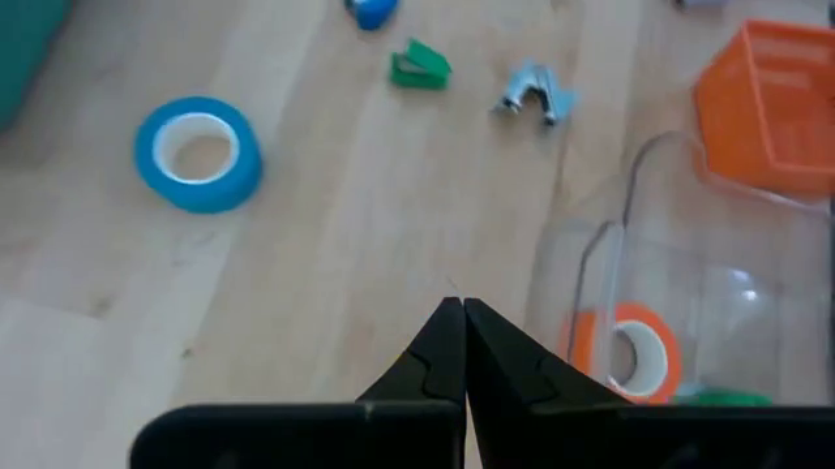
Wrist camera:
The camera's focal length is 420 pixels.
How much is the width of the blue tape roll at (196, 116)?
=> 6.2 cm
Distance between the blue tape roll at (196, 116) and the orange tape roll at (650, 386) please
=> 30.3 cm
What's the distance to the blue tape roll at (196, 116) from the camera position?
=> 23.3 cm
Need depth of the orange tape roll at (650, 386) from the camera.
=> 24.6 cm
